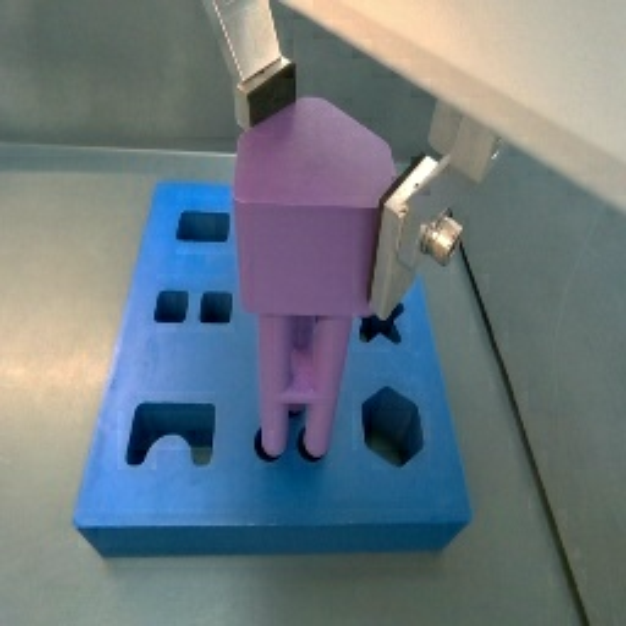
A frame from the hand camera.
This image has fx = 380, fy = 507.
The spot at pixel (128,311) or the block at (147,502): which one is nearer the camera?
That would be the block at (147,502).
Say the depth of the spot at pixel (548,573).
26.1 centimetres from the camera.
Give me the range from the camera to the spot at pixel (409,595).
Maybe 24.6 centimetres.
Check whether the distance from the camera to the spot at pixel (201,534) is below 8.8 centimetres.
No.
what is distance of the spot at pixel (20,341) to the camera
31.3 centimetres, roughly.
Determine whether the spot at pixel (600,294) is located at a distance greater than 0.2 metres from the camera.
Yes.
